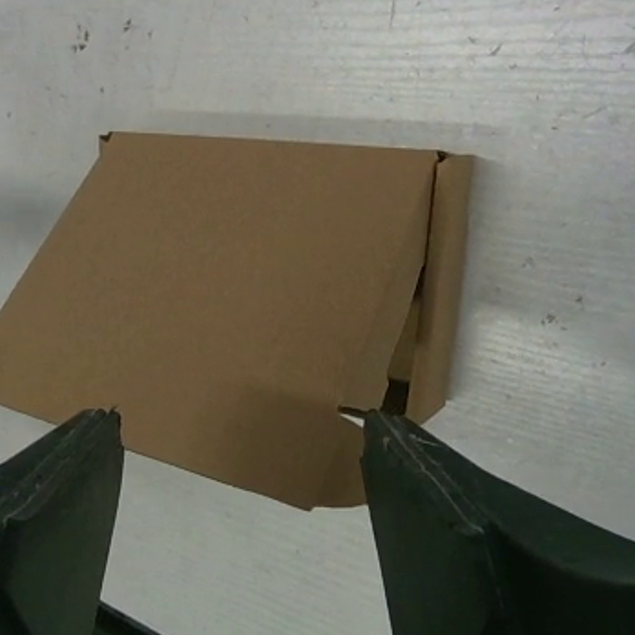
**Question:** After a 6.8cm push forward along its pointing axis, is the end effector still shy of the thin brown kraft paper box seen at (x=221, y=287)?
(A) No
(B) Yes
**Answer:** (A)

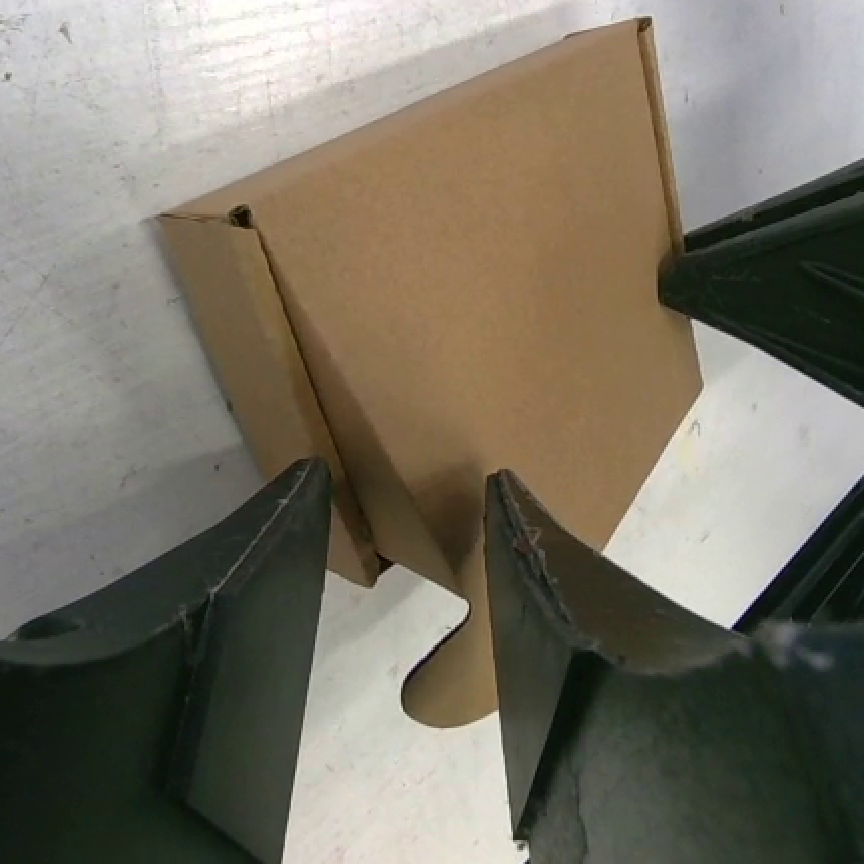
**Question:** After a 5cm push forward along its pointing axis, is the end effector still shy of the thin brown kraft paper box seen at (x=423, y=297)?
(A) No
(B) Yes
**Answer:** (A)

